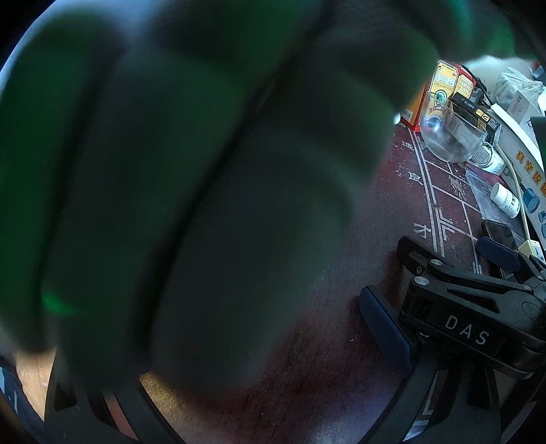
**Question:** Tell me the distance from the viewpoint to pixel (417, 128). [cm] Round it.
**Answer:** About 22 centimetres.

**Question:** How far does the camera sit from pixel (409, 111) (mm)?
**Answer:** Pixel (409, 111) sits about 215 millimetres away.

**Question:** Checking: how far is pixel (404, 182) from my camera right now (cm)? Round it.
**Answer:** Somewhere near 16 centimetres.

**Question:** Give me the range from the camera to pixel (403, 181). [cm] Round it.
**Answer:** Approximately 16 centimetres.

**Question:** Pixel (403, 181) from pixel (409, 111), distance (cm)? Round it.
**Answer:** About 15 centimetres, straight-line.

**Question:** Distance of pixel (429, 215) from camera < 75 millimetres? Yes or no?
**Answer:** no

